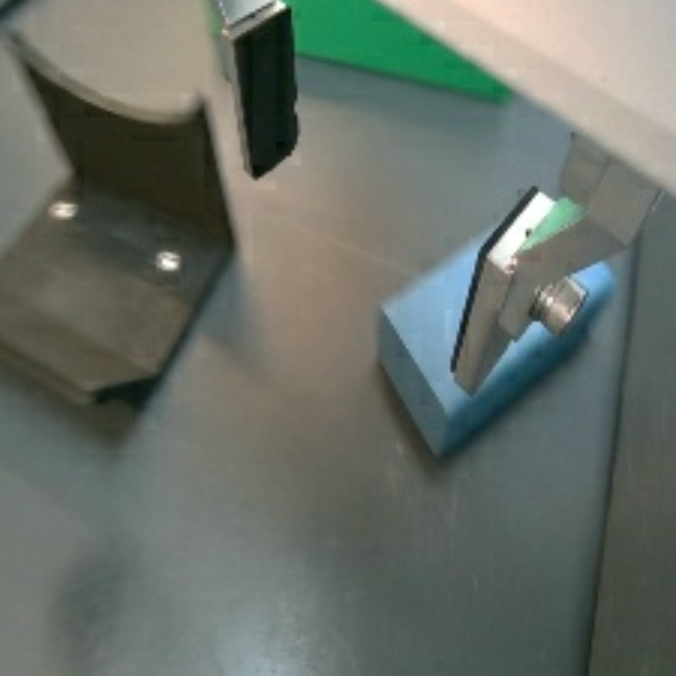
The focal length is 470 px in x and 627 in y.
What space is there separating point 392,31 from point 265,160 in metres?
0.19

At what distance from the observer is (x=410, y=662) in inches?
6.97

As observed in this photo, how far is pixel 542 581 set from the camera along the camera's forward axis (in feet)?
0.62

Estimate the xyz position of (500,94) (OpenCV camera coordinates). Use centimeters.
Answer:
(11.2, -12.6, 32.0)

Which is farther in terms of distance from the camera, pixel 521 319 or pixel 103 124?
pixel 103 124

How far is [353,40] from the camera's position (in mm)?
330

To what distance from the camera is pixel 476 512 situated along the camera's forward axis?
20.1cm

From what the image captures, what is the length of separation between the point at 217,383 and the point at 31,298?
110 mm

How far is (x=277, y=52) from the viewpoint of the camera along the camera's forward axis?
15.3cm

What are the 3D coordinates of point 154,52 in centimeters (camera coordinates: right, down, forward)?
(-14.2, -16.6, 35.9)

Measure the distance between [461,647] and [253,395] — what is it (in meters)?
0.12

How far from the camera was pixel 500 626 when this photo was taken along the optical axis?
18.1cm

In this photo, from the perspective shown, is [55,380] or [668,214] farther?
[668,214]

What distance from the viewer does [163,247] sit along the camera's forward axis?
262 mm

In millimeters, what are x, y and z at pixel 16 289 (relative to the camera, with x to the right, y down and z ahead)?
(-174, -20, 252)

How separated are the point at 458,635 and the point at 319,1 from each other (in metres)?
0.30

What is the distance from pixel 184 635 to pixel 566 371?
19.4 cm

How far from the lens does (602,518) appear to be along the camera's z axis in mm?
198

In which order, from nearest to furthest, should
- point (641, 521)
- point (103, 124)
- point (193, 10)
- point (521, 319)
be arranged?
point (521, 319) → point (641, 521) → point (103, 124) → point (193, 10)

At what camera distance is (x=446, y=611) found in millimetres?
184

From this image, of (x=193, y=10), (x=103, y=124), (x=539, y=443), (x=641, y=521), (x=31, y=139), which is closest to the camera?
(x=641, y=521)

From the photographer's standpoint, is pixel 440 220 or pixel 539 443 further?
pixel 440 220

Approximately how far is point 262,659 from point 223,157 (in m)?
0.22
